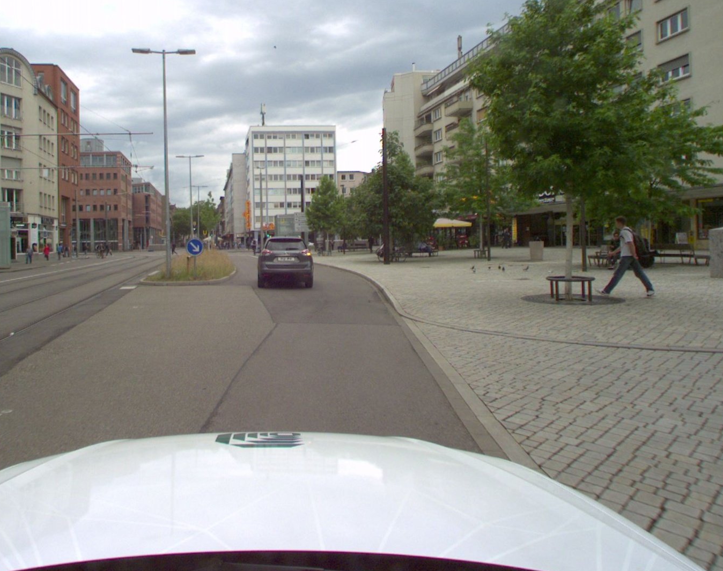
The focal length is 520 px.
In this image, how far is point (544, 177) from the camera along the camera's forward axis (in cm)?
1145

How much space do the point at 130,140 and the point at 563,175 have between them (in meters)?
22.7

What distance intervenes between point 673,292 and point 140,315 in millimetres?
12208

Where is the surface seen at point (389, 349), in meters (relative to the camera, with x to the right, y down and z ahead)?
(0.30, 0.85, 7.47)

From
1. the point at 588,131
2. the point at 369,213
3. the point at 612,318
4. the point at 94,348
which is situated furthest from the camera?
the point at 369,213

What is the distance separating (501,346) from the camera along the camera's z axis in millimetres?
7868

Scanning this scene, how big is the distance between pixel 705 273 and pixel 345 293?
12078 millimetres

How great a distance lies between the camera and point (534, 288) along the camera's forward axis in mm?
15264

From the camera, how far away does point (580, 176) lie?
12.5 meters

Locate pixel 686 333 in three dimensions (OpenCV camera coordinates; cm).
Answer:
(457, 62, 889)

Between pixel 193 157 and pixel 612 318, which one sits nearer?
pixel 612 318

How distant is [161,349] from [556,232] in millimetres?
46108

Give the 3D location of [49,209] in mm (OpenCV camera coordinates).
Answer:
(-33336, -7846, 49655)

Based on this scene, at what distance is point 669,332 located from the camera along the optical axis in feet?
29.4

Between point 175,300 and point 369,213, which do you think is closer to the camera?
point 175,300

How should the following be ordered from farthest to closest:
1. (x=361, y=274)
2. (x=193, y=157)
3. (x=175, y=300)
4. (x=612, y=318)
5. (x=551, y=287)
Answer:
(x=193, y=157) > (x=361, y=274) > (x=551, y=287) > (x=175, y=300) > (x=612, y=318)

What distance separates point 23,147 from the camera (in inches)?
1717

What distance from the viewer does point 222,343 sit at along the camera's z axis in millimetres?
7317

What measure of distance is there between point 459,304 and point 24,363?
8796mm

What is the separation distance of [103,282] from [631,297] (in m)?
16.5

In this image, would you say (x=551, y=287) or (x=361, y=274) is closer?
(x=551, y=287)

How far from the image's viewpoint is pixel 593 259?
81.1 ft

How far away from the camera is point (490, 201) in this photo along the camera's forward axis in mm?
33011
